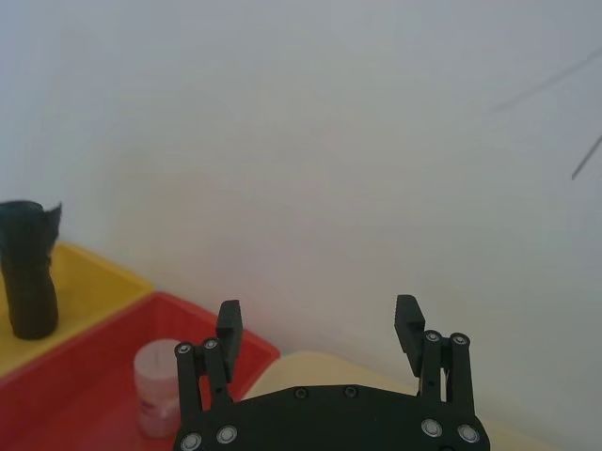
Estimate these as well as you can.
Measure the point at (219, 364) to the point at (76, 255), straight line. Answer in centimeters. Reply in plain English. The Euclidean distance from the point at (219, 364) to the point at (76, 255) measures 42.6 centimeters.
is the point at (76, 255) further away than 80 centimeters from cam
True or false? False
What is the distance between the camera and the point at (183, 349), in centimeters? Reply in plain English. The estimated depth of the point at (183, 349) from the camera is 14.7 centimeters.
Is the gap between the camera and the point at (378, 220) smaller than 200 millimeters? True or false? False
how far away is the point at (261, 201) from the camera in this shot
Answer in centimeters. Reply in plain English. The distance between the lens and the point at (261, 201) is 42.2 centimeters.
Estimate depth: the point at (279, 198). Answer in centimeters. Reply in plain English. The point at (279, 198) is at a depth of 41.0 centimeters.
